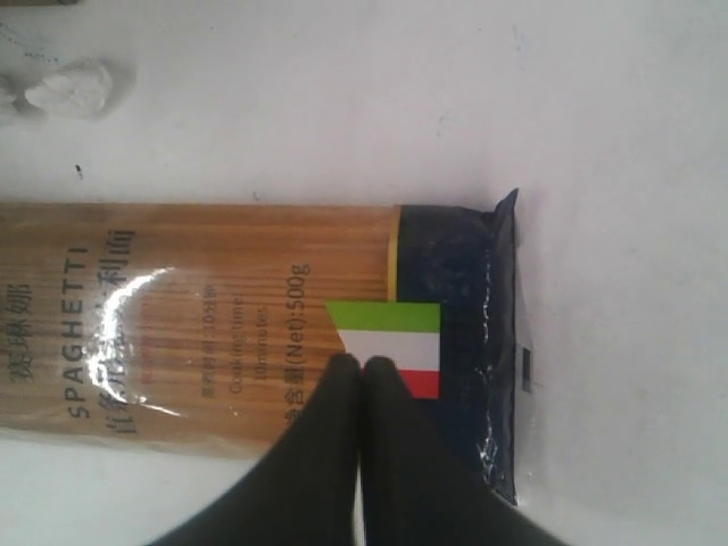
Measure how far the surface at (623, 465) and the surface at (218, 322) are from each other. (Unit: m)
Answer: 0.139 m
What is the distance between the surface at (33, 385) and the surface at (275, 388), measured point to point? (Unit: m)
Answer: 0.086 m
Between the surface at (463, 132) and the surface at (29, 122), what's the distance? (Unit: m)
Answer: 0.166 m
What's the additional depth of the surface at (29, 122) compared with the surface at (218, 322)? (Unit: m)
Answer: 0.042 m
